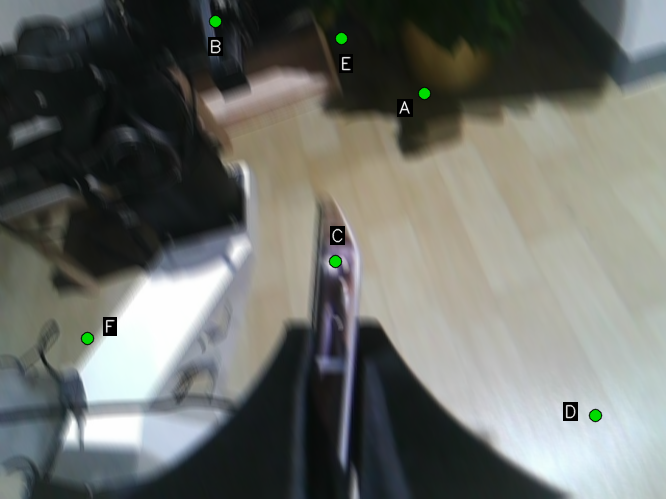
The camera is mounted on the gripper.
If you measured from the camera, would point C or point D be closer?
Point C
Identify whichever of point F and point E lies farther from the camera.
Point E
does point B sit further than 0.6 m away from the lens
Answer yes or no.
No
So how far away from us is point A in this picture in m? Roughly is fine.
1.7 m
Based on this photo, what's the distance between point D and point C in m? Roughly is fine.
1.1 m
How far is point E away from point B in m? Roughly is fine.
1.7 m
